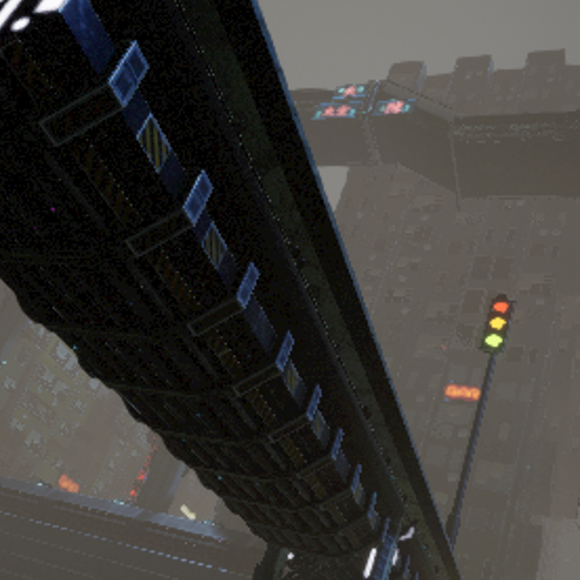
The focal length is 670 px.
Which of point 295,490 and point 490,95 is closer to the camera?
point 295,490

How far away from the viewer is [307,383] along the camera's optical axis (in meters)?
9.91

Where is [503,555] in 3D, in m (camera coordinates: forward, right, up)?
(35.89, 12.23, -15.23)

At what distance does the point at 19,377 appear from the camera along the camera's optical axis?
6579cm

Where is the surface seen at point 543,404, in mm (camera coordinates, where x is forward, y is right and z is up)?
(45628, 17673, -8158)

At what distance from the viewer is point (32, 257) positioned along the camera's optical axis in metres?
7.22

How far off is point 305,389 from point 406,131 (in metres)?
36.4

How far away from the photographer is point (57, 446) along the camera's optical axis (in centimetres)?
7163

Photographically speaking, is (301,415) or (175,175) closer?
(175,175)

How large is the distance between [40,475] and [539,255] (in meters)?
53.8

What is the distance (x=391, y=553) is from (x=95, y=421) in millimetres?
66050

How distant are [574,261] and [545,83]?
1793 centimetres

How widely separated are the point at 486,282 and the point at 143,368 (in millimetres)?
41275

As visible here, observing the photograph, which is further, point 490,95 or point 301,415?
point 490,95

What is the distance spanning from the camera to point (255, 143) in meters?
7.89

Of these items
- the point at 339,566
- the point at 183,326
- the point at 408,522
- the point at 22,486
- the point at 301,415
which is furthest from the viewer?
the point at 22,486

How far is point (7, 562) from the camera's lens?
107ft

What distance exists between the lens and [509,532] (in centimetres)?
3685

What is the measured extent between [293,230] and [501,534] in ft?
110

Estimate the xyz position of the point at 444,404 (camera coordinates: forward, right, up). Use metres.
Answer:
(41.93, 9.87, -7.48)

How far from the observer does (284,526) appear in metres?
12.9

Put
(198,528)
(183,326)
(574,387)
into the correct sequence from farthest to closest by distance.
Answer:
(574,387) → (198,528) → (183,326)

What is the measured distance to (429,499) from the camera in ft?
47.6
